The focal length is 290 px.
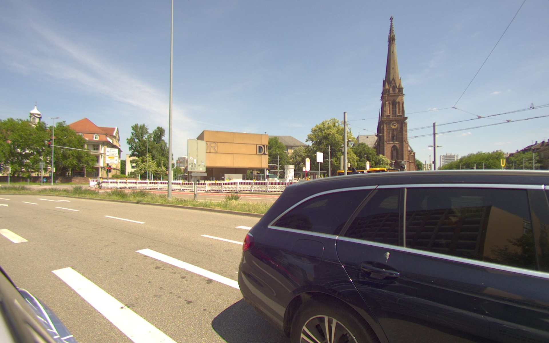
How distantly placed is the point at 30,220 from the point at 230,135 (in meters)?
29.5

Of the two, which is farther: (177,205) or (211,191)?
(211,191)

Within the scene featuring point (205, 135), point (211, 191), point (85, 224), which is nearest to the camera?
point (85, 224)

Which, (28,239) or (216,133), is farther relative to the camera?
(216,133)

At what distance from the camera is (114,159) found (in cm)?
4504

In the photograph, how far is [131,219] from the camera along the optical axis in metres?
9.87

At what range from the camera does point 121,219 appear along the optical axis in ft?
32.8

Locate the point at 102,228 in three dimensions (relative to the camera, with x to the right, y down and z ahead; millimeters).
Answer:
(-4826, 1629, 8216)

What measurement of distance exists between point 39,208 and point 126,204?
4022mm

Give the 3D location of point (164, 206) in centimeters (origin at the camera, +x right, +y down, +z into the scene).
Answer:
(-508, 169, 1372)

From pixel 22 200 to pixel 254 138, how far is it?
26.1 m

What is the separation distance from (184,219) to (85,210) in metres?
6.56

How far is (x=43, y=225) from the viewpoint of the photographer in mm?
9016

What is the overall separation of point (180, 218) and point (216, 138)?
28.8 m

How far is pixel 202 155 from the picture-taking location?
49.6ft

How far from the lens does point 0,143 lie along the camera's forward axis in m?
72.4

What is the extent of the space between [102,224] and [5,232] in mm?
2327

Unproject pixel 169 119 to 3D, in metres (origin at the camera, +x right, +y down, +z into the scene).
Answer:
(-5.71, -2.82, 16.19)

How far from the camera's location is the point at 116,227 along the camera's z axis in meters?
8.53

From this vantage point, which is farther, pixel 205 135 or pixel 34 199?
pixel 205 135

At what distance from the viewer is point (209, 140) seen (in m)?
37.7

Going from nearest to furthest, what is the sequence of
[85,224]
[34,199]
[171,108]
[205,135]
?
[85,224], [171,108], [34,199], [205,135]

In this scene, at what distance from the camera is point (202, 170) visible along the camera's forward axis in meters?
15.1
